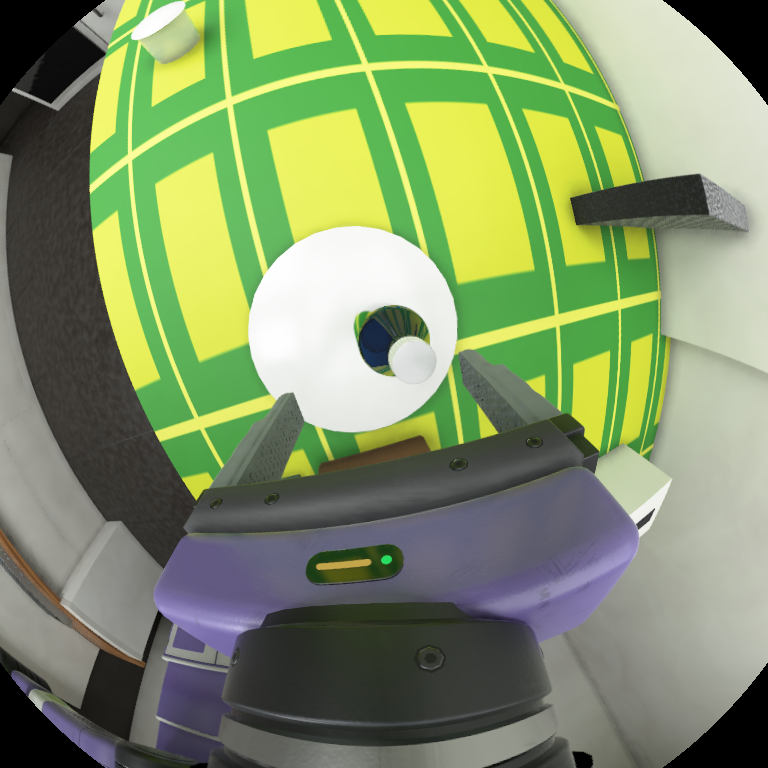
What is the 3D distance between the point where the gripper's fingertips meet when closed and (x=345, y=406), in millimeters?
205

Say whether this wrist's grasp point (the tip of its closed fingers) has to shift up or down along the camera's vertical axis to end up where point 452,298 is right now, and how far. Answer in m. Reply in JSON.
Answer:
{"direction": "up", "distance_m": 0.117}

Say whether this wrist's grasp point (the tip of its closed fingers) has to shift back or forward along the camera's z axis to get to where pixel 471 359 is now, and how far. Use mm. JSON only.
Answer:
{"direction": "back", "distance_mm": 26}

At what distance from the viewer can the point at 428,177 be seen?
311 millimetres

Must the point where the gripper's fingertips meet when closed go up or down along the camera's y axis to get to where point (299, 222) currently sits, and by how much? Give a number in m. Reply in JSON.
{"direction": "up", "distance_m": 0.207}

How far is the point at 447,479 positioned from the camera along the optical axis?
0.206 feet

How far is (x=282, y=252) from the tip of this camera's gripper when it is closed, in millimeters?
251

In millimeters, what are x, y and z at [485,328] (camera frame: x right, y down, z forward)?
(148, -81, 393)

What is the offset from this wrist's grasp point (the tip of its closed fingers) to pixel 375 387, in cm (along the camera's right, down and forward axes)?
(-0.7, 0.2, 19.3)

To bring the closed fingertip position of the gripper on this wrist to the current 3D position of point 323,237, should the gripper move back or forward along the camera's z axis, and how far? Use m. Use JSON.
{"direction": "forward", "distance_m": 0.127}

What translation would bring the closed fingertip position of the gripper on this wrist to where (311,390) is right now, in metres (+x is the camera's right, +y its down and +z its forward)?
(-0.092, 0.006, 0.183)

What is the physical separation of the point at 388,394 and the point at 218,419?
0.259m

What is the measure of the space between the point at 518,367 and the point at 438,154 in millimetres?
344

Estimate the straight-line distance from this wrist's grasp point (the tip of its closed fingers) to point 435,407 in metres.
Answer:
0.253

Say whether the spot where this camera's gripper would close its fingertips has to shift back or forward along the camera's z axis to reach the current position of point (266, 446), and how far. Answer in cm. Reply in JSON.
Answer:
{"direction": "back", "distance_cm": 5.6}

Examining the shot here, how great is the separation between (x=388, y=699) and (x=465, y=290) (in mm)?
405

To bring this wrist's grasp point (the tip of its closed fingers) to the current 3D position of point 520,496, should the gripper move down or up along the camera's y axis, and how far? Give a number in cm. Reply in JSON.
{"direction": "down", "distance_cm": 2.0}

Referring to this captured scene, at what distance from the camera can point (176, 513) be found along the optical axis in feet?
4.306

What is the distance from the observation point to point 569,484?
48mm

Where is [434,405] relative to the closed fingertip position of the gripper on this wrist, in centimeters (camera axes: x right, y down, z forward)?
(7.9, 2.9, 23.6)
